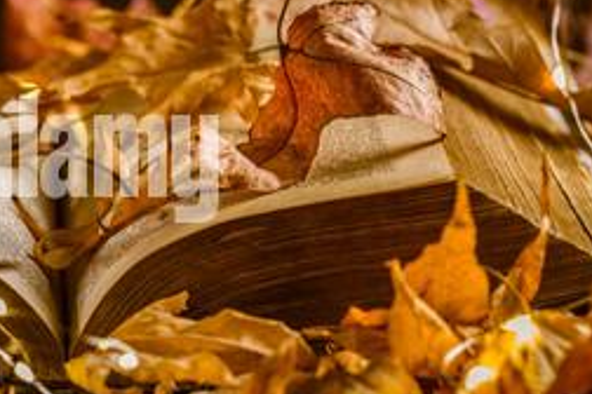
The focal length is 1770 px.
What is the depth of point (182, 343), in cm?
52.5
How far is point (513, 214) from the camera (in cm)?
53.2
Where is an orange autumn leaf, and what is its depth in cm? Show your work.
Location: (198, 362)
Endpoints: (66, 374), (313, 362)
Size in the image = sqrt((313 - 66)^2 + (374 - 362)^2) = 247 px
Real size: about 7.3 cm
Distance from the camera = focal length * real size / size in the image = 1770 * 7.3 / 247 = 52.3 cm
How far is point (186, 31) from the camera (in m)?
0.731
